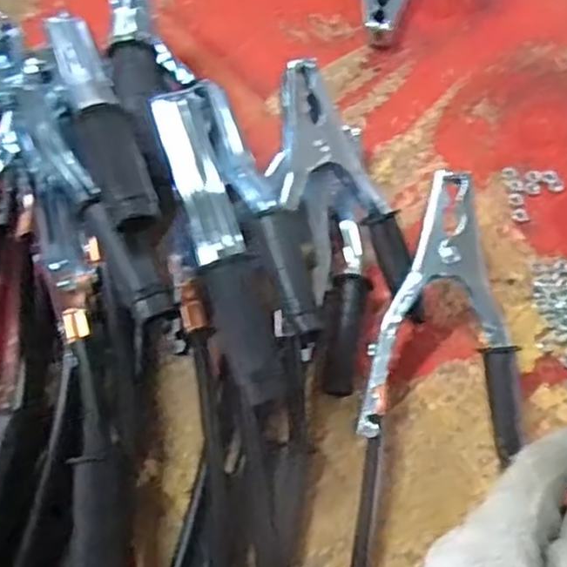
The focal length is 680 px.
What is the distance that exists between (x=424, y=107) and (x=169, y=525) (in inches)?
10.98

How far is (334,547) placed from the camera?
334 millimetres

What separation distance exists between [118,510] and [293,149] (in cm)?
18.4

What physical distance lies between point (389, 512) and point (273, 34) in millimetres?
305

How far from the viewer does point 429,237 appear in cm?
33.8

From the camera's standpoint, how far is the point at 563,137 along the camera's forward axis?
406 millimetres

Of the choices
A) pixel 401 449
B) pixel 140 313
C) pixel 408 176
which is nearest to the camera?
pixel 140 313

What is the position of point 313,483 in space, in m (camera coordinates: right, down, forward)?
(0.015, 0.098, 0.344)

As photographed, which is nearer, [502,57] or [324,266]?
[324,266]

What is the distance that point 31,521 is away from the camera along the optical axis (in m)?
0.32

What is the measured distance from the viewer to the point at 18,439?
0.32 meters

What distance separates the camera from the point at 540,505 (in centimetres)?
24.6

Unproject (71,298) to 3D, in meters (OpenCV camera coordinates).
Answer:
(-0.101, 0.006, 0.338)

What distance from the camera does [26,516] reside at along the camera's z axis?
320mm

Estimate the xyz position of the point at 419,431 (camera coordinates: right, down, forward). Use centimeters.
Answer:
(6.9, 7.5, 34.8)

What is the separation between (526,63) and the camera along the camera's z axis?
16.66 inches

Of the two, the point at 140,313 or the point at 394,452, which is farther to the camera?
the point at 394,452

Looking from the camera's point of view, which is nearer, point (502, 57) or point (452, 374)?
point (452, 374)

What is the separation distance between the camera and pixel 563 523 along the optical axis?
0.25 m

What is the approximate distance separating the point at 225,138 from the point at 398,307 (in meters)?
0.12

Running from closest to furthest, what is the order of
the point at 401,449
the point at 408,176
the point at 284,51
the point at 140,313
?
the point at 140,313 < the point at 401,449 < the point at 408,176 < the point at 284,51

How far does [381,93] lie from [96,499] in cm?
28.1

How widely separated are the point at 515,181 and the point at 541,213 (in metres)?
0.03
